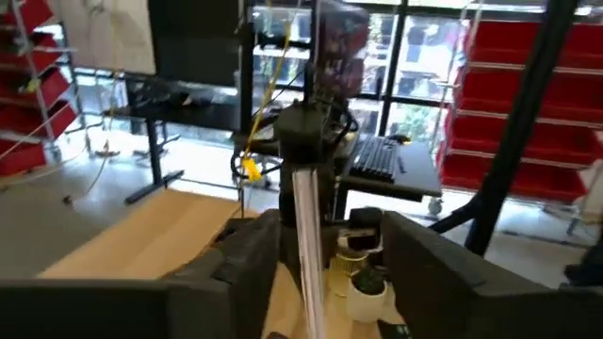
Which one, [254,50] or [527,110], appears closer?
[527,110]

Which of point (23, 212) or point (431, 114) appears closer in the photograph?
point (23, 212)

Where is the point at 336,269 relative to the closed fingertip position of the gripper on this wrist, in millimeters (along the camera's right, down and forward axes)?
(65, 208, 599)

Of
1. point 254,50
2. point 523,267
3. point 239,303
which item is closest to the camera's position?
point 239,303

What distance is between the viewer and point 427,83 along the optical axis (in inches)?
117.07

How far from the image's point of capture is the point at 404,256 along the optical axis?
0.085m

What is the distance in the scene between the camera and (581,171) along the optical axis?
2.228 metres

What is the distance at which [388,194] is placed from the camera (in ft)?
3.404

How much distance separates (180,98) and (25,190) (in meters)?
1.590

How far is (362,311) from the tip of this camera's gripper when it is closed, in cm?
56.6

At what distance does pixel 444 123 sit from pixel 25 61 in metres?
3.830

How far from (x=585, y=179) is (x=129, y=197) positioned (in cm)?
363.4

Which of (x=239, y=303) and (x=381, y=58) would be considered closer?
(x=239, y=303)

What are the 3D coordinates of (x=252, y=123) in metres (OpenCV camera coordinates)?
(-0.202, -0.188, 1.181)

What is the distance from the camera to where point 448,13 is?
272.7 centimetres

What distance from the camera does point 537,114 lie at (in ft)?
1.746

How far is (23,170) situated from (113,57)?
139.3 centimetres

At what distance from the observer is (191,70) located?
3223 mm

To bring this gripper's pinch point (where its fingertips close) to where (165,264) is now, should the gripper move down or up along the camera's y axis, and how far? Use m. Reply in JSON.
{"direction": "down", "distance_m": 0.135}

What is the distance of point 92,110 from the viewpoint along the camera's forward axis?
338.0cm

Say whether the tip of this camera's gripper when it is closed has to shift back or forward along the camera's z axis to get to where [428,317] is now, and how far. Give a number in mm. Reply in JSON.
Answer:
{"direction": "back", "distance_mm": 37}

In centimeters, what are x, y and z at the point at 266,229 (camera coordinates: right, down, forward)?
(-1.1, 1.6, 8.5)

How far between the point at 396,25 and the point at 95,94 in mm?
3232

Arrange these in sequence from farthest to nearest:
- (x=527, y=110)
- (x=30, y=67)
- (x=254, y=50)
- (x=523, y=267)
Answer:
(x=30, y=67), (x=523, y=267), (x=254, y=50), (x=527, y=110)

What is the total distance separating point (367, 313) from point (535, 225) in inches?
105.88

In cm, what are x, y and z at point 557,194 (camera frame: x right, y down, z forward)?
(181.8, 15.9, 216.6)

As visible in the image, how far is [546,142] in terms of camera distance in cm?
221.4
